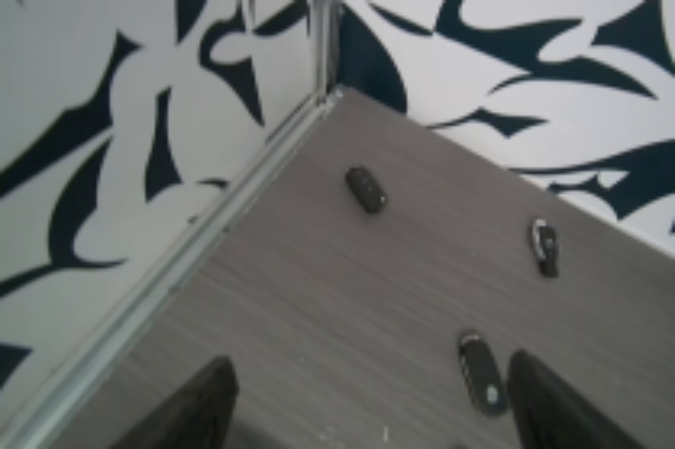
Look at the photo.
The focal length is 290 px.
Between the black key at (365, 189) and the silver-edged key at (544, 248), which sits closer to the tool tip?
That would be the black key.

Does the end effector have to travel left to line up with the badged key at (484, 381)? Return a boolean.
false

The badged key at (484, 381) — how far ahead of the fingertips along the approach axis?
About 13 centimeters along the axis.

